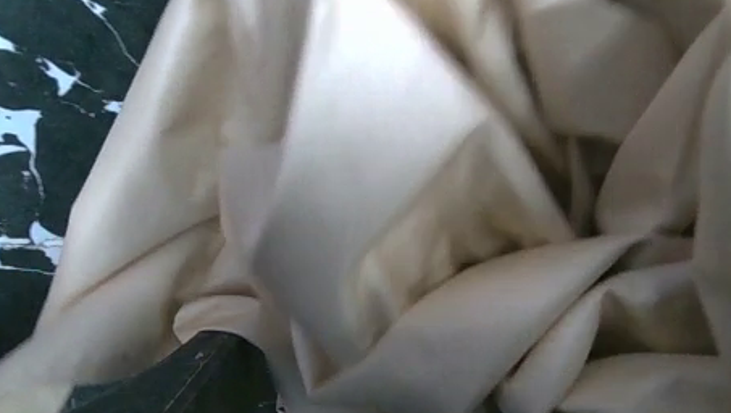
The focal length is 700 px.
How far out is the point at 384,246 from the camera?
0.100 meters

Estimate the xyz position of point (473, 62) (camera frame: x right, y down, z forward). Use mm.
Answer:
(17, -22, 108)

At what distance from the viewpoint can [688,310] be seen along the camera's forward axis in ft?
0.283

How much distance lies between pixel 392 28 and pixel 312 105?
16 millimetres

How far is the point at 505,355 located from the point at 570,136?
0.117ft

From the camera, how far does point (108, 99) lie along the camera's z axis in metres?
0.123

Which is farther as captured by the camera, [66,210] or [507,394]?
[66,210]

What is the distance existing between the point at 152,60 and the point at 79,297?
0.044m

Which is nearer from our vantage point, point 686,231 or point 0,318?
point 686,231

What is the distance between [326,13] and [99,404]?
6.1cm

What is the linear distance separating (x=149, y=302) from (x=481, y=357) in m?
0.061

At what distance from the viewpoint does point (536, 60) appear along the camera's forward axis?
10.5 cm

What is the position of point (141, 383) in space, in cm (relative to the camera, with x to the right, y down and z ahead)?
(-3.2, 2.5, 9.7)

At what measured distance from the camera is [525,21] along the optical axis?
10.5 cm

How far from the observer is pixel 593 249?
0.093 metres

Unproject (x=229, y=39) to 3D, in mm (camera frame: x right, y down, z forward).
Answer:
(-22, -27, 116)

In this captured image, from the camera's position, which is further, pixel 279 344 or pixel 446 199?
pixel 279 344

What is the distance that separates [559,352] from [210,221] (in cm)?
6.6

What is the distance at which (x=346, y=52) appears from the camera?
0.322ft

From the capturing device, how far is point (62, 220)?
0.417 feet

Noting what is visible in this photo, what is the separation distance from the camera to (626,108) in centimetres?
10.3
